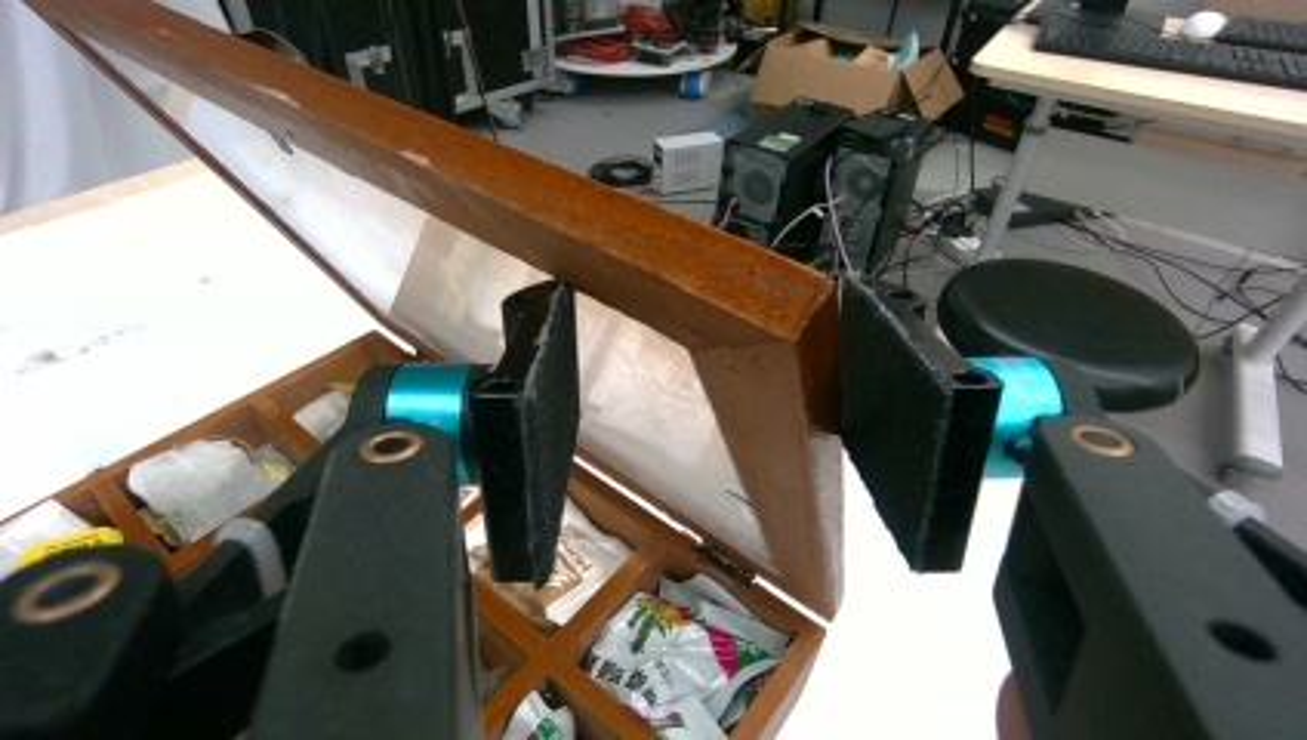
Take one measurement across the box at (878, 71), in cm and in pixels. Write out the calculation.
Actual span ≈ 66.6 cm
Edges: (761, 62), (955, 77)
Apparent span = √((955 − 761)² + (77 − 62)²) = 195 px
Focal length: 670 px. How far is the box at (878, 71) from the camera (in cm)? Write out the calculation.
Depth = focal length × actual span ÷ apparent span = 670 × 66.6 ÷ 195 = 228.8 cm
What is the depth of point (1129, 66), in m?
1.064
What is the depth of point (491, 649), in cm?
22.6
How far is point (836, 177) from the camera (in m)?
1.598
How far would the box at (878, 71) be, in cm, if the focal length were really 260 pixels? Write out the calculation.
Depth = focal length × actual span ÷ apparent span = 260 × 66.6 ÷ 195 = 88.8 cm
